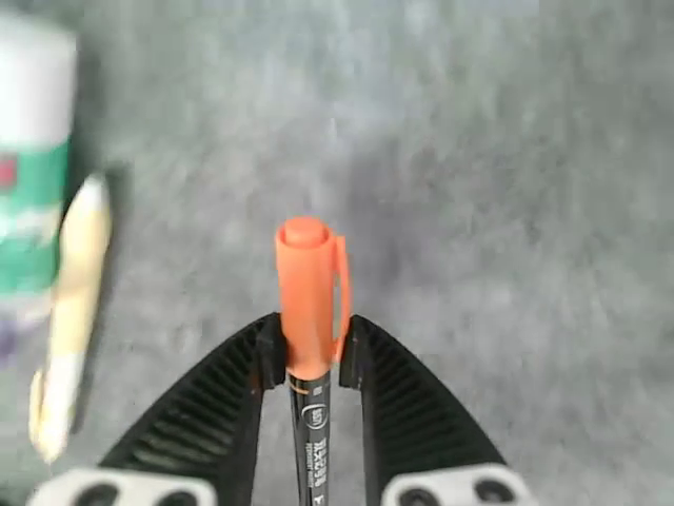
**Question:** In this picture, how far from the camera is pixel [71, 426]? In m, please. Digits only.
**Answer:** 0.187

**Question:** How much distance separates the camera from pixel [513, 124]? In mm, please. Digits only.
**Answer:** 112

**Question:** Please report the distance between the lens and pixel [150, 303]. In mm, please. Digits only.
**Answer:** 151

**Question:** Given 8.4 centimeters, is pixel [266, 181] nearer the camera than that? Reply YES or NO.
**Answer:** NO

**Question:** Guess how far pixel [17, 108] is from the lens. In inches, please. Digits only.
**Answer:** 4.0

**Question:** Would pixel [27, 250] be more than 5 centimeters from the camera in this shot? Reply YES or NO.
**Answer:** YES

